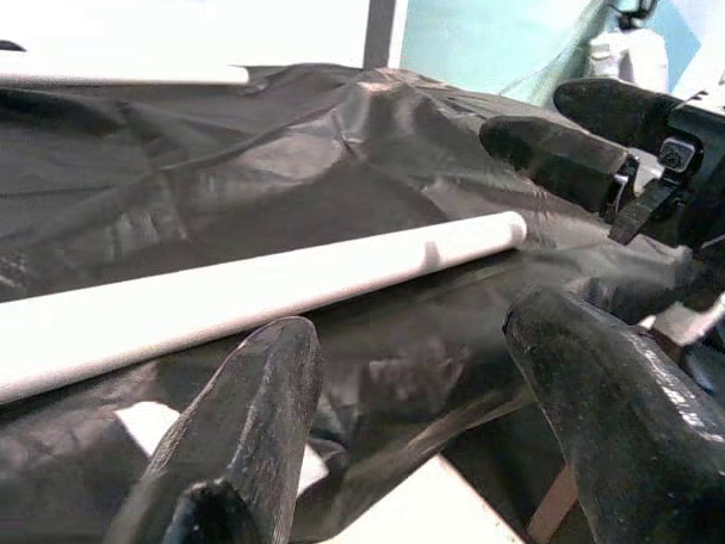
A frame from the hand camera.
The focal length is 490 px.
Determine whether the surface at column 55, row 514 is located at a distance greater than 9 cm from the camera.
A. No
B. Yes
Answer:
B
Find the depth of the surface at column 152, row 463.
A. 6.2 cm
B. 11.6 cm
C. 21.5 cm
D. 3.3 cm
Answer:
A
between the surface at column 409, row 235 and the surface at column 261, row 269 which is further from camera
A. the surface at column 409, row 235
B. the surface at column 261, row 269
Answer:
A
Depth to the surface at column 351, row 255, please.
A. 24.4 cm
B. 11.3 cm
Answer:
A
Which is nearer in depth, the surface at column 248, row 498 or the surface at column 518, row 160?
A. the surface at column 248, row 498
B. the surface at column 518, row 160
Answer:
A
